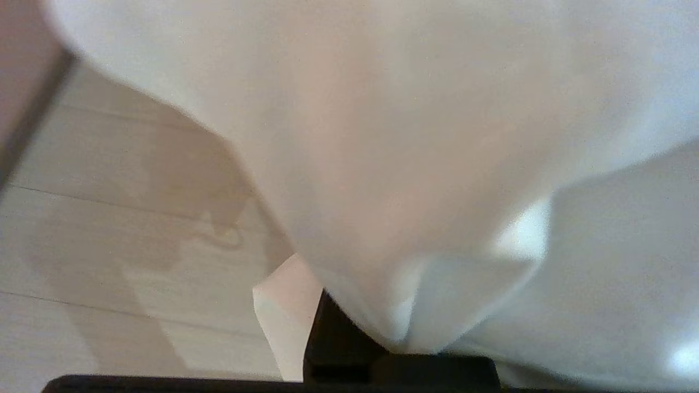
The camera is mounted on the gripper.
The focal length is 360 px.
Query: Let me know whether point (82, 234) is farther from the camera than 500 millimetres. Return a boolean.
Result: true
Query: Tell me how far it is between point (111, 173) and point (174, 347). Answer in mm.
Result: 375 millimetres
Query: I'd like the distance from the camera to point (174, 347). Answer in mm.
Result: 654 millimetres
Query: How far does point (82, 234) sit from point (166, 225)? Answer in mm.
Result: 156 millimetres
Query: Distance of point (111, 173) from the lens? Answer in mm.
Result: 724 millimetres
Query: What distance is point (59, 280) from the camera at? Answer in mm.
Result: 649 millimetres
